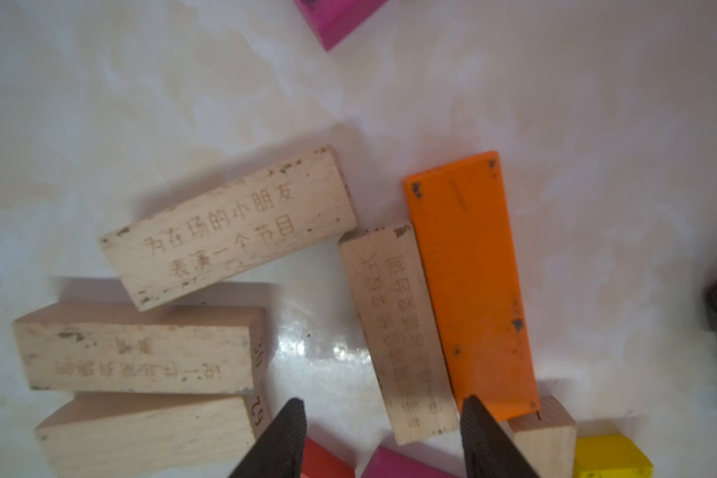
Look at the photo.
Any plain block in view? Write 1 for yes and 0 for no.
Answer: 1
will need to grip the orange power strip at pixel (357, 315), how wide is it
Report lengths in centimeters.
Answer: Orange power strip not found
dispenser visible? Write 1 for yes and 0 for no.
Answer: 0
